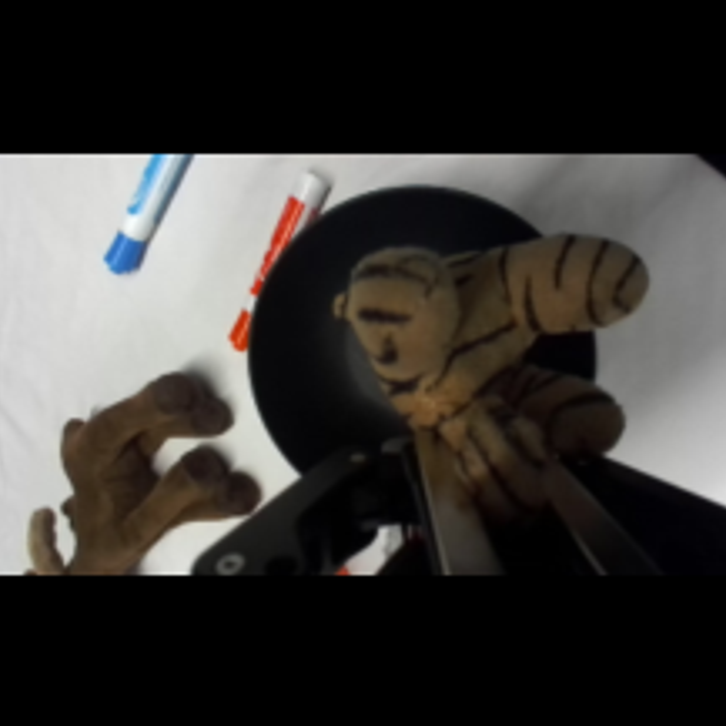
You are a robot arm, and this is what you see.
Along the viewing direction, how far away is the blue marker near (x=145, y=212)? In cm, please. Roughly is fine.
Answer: 27 centimetres.
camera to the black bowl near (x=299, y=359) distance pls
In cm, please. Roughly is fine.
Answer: It's 24 centimetres away.
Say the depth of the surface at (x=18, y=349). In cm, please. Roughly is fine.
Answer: The depth is 32 centimetres.
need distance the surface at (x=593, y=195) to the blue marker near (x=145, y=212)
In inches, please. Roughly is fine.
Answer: Close to 11 inches.
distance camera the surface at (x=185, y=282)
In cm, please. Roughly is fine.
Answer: Its depth is about 28 centimetres.
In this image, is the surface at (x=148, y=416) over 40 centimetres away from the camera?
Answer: no
